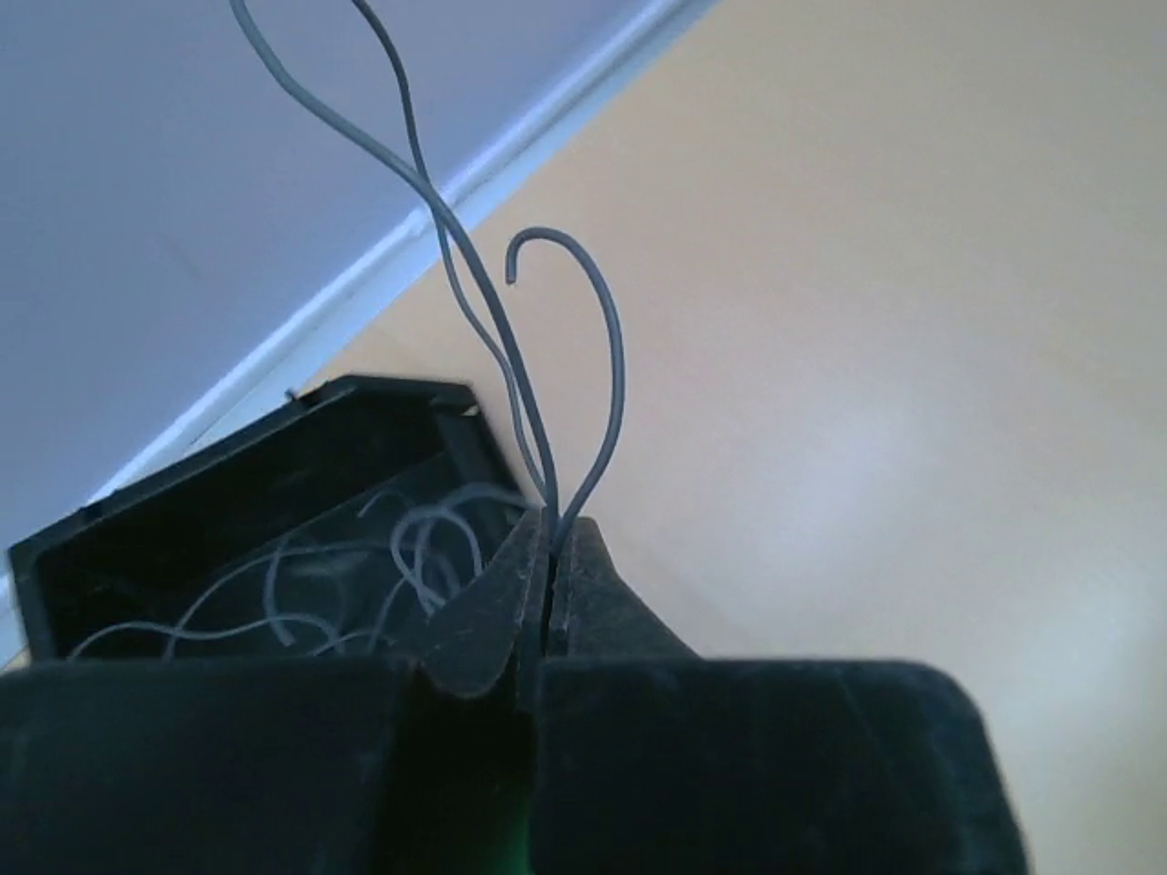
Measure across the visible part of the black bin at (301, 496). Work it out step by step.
Actual size ≈ 17.1 cm
Opposite edges: (84, 651), (497, 444)
Size in pixels = √((497 - 84)² + (651 - 444)²) = 462 px
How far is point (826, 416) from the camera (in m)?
0.331
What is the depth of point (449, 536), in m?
0.326
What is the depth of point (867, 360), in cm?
33.9
